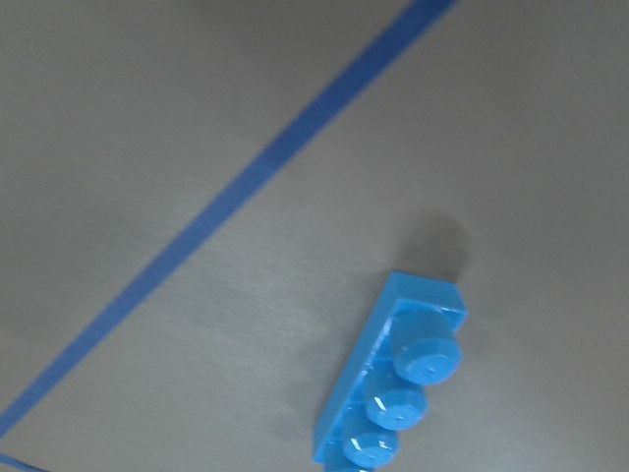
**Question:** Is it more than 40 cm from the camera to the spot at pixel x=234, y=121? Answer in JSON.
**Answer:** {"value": false}

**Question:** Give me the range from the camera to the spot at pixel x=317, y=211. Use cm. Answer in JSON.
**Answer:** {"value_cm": 18.7}

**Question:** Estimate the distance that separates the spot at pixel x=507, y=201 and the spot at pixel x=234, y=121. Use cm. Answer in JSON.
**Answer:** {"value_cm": 11.3}

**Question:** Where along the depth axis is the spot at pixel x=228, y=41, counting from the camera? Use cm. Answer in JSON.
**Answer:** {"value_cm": 14.8}

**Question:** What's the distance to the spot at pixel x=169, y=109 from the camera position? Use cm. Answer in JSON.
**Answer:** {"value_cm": 16.0}

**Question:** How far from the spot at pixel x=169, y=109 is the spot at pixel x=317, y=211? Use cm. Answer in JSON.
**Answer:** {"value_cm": 6.8}

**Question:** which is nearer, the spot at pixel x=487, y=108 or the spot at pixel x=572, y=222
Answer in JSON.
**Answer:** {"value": "spot at pixel x=487, y=108"}

